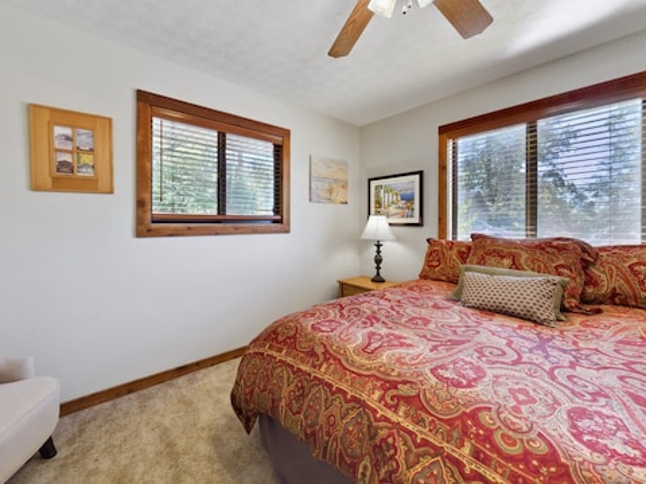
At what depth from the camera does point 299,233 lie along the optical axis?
3082 millimetres

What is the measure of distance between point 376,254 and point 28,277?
304cm

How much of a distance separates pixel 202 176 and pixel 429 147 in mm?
2222

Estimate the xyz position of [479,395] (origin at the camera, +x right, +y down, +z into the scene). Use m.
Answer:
(0.43, 0.43, 0.88)

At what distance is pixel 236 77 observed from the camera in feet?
7.82

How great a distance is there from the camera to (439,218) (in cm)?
302

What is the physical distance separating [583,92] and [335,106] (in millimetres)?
1901

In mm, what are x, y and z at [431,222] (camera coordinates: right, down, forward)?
(1051, -196, 3101)

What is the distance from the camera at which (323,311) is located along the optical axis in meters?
1.59

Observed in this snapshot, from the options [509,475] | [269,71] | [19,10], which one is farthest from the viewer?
[269,71]

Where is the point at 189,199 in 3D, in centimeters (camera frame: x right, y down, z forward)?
(-113, -35, 233)

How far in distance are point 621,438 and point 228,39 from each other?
8.23ft

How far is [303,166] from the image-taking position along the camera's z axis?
309 cm

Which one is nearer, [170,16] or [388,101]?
[170,16]

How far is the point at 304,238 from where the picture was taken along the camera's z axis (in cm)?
314

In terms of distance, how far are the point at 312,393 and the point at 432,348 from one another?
1.59 feet

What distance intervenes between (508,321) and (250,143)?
2364mm

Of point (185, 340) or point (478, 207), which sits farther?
point (478, 207)

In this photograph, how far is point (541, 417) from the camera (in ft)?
2.62

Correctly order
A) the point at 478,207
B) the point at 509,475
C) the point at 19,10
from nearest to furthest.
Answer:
the point at 509,475, the point at 19,10, the point at 478,207

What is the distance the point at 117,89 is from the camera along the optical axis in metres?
1.88

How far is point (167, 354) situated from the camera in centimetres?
217

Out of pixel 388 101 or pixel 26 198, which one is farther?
pixel 388 101
